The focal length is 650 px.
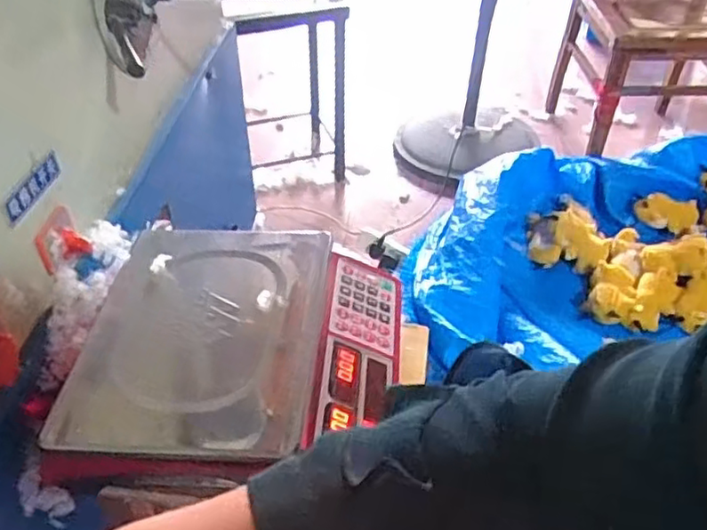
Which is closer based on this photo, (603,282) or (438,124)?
(603,282)

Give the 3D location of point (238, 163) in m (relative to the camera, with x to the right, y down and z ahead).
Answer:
(-0.284, -0.253, 1.611)

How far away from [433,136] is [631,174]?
0.541 m

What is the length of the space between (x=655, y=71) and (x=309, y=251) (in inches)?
79.10

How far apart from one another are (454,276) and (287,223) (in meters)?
0.510

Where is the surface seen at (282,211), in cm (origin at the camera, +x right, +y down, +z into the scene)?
(-17.8, -13.6, 163.3)

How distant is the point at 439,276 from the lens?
4.199 feet

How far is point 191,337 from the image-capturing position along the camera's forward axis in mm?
674

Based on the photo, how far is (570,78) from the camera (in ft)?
6.982

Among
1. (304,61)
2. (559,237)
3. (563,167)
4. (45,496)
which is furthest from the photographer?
(304,61)

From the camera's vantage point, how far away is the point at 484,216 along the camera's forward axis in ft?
4.452

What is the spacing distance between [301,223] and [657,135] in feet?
4.137

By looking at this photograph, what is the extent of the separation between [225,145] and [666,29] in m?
1.149

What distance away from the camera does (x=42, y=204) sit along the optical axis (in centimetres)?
63.7

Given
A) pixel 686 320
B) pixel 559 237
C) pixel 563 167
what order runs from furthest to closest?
pixel 563 167 → pixel 559 237 → pixel 686 320

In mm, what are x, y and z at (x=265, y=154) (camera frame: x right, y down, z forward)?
(-253, -319, 1865)

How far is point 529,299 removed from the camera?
140.2 centimetres

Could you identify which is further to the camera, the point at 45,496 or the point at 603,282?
the point at 603,282

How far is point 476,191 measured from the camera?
1.425 meters

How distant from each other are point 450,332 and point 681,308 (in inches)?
22.93

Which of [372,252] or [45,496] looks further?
[372,252]

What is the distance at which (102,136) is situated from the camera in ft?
2.485

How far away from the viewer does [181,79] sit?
987mm
